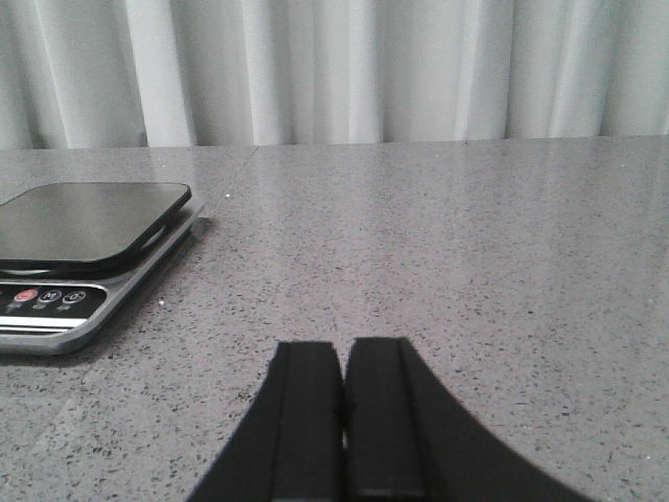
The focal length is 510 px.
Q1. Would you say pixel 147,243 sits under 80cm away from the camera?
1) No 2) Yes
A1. 2

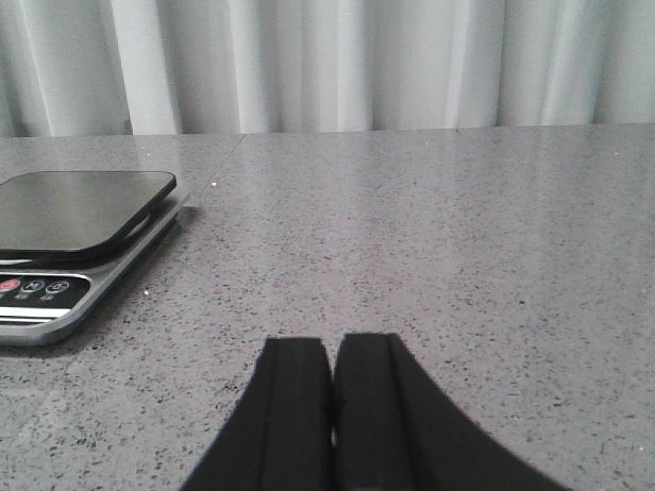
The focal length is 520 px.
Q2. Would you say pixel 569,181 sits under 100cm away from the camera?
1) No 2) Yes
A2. 2

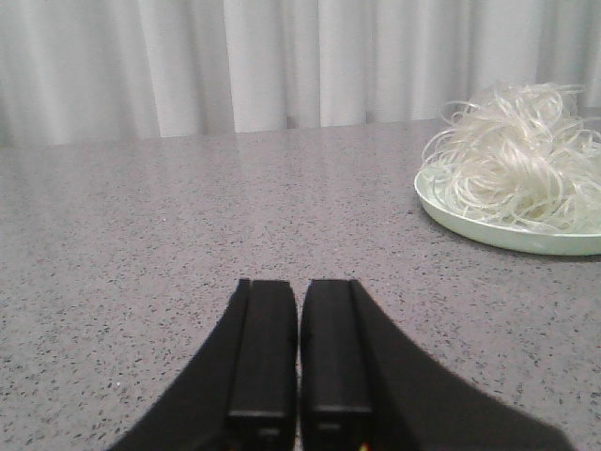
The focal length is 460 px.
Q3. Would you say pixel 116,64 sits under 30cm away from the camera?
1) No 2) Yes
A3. 1

